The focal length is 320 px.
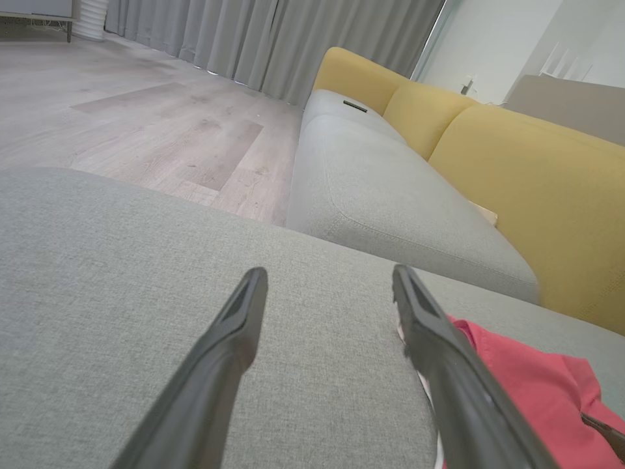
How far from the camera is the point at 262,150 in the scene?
1809 millimetres

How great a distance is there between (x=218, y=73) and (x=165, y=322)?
3706mm

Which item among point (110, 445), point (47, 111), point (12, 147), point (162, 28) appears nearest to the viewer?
point (110, 445)

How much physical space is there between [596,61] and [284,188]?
1666mm

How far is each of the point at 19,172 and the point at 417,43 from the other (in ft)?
12.169

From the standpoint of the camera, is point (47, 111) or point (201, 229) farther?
point (47, 111)

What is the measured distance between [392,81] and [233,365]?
112.80 inches

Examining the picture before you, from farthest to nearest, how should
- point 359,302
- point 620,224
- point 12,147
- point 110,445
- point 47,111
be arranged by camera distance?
point 47,111 > point 12,147 > point 620,224 > point 359,302 > point 110,445

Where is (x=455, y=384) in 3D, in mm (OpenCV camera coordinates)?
(29, 31, 63)

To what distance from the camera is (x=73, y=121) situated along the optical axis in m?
1.265

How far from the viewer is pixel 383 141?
125.8 centimetres

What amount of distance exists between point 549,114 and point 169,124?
1.761m

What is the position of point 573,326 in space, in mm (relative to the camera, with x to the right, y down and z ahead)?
(397, 140, 450)

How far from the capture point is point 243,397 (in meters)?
0.184

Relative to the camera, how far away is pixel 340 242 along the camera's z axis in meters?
0.598

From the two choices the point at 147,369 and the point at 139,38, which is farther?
the point at 139,38

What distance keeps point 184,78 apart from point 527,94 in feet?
8.017

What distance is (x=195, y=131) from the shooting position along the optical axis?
166.8 cm

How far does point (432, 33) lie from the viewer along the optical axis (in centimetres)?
310.1

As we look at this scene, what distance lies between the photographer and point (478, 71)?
202.4 centimetres

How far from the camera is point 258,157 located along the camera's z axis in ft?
5.492

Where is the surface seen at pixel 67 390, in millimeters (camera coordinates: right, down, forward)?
(-124, 79, 158)

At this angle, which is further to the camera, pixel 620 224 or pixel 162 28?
pixel 162 28
